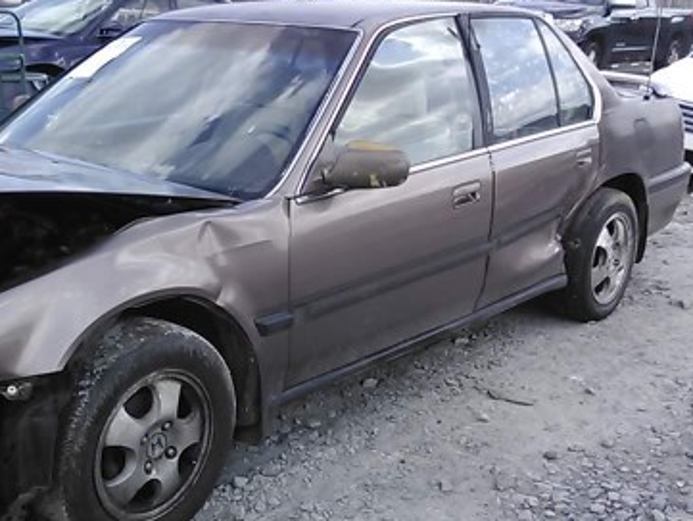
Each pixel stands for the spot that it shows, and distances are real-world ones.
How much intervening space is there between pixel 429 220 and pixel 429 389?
0.98 metres

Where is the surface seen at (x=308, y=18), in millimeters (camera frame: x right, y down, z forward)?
(-168, -1026, 4316)

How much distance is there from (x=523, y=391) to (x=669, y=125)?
2.20 m

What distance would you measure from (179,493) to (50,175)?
3.75 feet

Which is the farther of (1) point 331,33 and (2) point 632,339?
(2) point 632,339

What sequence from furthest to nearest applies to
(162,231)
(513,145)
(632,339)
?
1. (632,339)
2. (513,145)
3. (162,231)

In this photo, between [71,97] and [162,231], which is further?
[71,97]

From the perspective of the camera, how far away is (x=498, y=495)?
12.8ft

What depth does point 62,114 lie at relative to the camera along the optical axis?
14.0 feet

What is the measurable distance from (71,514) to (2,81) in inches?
256

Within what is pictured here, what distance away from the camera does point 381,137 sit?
4.11 metres

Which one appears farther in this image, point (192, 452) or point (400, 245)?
point (400, 245)

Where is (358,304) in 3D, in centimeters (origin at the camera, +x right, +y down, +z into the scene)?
(4, 17, 396)

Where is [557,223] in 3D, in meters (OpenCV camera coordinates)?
(1.07, -0.18, 5.25)

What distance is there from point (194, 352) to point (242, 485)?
2.65 ft

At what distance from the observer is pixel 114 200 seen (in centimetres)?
320

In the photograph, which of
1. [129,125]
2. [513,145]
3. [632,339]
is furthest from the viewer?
[632,339]

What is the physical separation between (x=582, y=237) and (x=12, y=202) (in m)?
3.32

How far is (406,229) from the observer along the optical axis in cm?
412

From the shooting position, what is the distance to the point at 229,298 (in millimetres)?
3418

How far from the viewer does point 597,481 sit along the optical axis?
4076mm

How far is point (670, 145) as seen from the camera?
624 centimetres

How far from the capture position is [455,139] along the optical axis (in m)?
4.50
